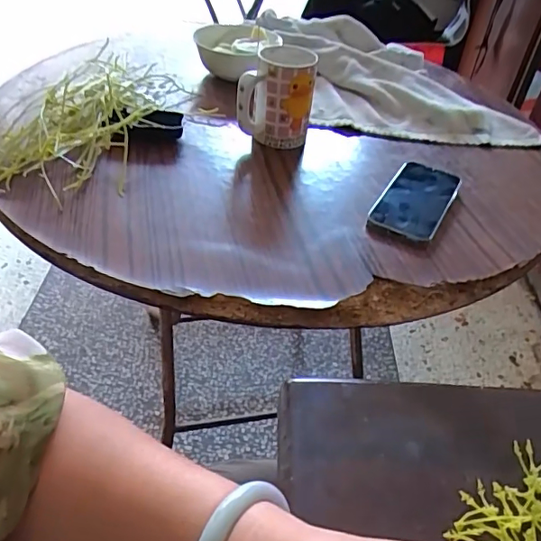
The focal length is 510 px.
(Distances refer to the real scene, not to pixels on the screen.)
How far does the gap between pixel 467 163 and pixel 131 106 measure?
1.684ft

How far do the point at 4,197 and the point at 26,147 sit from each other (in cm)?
9.5

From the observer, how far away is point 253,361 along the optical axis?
142.8cm

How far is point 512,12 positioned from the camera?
202.5cm

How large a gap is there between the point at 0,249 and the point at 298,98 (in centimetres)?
134.0

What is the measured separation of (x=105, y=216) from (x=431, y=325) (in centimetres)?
121.7

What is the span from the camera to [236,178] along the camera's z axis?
2.208 ft

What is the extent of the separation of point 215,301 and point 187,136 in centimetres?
34.3

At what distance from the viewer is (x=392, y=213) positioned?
2.051 ft

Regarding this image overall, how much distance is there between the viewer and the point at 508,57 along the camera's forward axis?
203.5 centimetres

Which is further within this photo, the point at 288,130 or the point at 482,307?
the point at 482,307

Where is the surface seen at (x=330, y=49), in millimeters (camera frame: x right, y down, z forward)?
(118, -435, 1008)

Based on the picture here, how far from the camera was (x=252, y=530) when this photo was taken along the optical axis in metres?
0.234

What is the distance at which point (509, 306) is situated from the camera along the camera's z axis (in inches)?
66.30

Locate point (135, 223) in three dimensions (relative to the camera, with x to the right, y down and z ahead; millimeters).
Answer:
(-156, -55, 592)

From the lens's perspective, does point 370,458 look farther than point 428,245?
No

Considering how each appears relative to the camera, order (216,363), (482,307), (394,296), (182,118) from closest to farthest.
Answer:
(394,296)
(182,118)
(216,363)
(482,307)

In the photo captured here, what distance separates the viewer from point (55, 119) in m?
0.688

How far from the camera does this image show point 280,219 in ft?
1.962

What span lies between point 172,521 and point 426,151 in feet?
2.238

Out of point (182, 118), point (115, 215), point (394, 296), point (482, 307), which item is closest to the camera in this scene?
point (394, 296)

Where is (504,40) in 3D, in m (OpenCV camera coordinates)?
(0.922, -0.908, 2.020)

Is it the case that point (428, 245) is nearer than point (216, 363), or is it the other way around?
point (428, 245)
